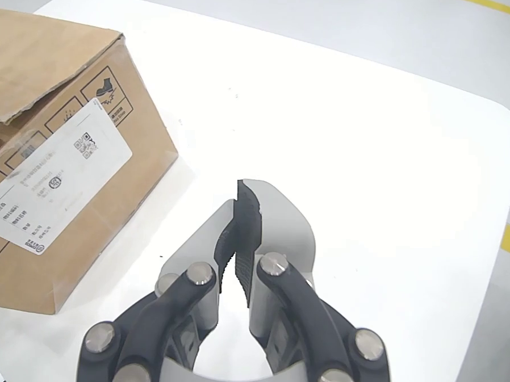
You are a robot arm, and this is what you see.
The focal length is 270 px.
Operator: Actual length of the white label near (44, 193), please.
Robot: 12.9cm
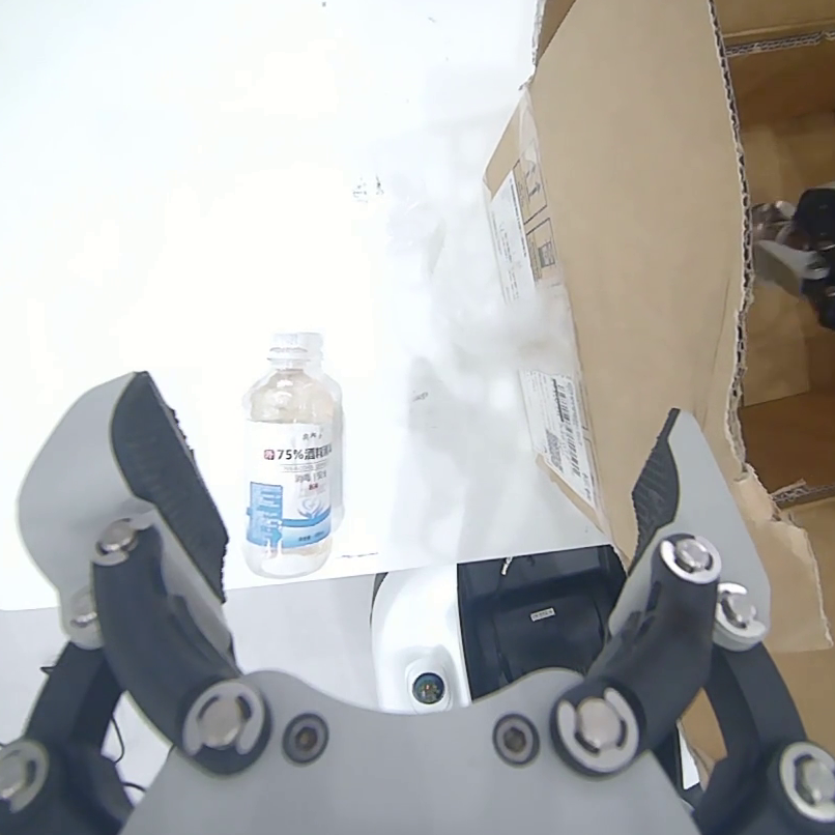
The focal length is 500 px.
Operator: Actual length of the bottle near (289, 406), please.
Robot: 17.8cm
